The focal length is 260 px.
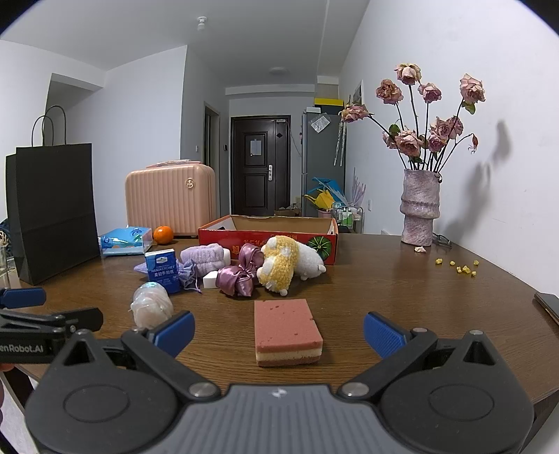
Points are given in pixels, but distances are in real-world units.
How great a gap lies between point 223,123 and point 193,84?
1.544 m

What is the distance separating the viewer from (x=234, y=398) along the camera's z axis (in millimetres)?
52

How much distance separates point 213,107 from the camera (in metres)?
3.681

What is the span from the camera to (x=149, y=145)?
2.713 metres

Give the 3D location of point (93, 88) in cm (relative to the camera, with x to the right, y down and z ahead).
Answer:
(-263.0, -230.4, 238.5)

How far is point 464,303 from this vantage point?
0.378m

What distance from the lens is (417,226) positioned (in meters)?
0.732

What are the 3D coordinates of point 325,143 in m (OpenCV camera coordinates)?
(0.571, -1.381, 3.062)

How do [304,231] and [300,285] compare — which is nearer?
[300,285]

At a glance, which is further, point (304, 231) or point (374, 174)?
point (374, 174)

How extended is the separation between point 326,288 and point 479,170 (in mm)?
670

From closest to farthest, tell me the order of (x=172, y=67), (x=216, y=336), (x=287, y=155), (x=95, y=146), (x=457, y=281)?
(x=216, y=336) → (x=457, y=281) → (x=172, y=67) → (x=95, y=146) → (x=287, y=155)

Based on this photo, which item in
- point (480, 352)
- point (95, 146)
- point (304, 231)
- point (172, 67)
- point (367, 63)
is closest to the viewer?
point (480, 352)

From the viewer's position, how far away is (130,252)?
62.3cm

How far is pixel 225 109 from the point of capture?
4.304m

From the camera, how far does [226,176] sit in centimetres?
468.4

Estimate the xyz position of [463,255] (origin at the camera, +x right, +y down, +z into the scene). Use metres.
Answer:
(0.557, 0.009, 0.648)

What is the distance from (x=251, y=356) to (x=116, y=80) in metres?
3.952

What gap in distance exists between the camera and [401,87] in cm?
115.7

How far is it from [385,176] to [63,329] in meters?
1.850

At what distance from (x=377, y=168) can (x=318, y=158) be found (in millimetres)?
1440

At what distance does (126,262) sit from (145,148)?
9.282 ft

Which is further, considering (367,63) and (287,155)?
(287,155)
